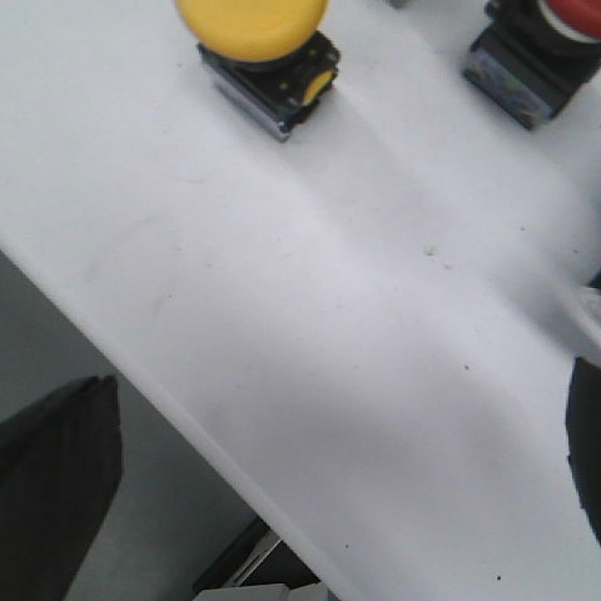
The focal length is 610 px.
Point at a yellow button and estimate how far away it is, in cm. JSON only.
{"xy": [243, 30], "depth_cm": 14.5}
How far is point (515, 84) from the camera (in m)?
0.20
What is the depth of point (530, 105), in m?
0.21
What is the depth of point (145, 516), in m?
0.93
